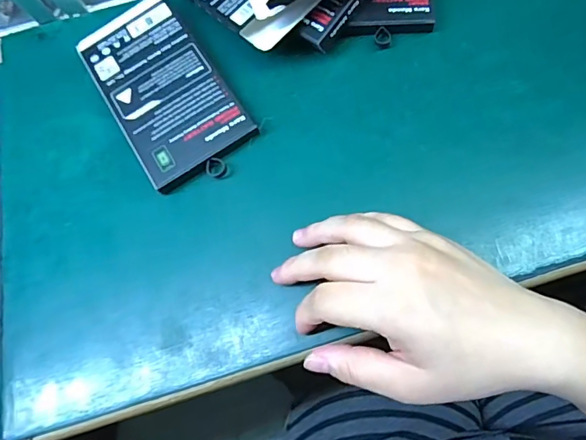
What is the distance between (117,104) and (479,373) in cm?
28.8

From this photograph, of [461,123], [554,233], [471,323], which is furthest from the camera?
[461,123]

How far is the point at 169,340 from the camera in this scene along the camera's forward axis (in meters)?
0.306

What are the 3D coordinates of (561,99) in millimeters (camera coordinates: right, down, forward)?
(187, -83, 291)

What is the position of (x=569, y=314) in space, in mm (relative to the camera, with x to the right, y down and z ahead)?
(151, 51, 242)

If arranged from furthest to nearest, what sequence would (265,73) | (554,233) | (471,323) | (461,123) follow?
(265,73)
(461,123)
(554,233)
(471,323)

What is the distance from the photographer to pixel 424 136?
0.994 ft

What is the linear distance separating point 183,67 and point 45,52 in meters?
0.124

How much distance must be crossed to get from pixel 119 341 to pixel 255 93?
0.182 m

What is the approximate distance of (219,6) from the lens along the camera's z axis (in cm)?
32.7

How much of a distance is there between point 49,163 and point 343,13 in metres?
0.233

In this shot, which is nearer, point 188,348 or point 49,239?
point 188,348

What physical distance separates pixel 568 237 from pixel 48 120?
0.370 m

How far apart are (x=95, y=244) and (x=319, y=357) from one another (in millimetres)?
168

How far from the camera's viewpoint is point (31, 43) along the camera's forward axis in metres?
0.386

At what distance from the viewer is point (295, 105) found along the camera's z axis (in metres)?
0.330

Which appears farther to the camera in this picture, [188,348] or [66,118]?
[66,118]

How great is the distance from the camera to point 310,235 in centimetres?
28.8

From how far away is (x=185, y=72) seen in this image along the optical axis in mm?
337

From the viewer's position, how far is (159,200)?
329 millimetres

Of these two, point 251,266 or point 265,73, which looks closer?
point 251,266

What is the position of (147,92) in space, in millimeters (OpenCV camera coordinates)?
(-101, -93, 338)

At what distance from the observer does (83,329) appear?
0.319m
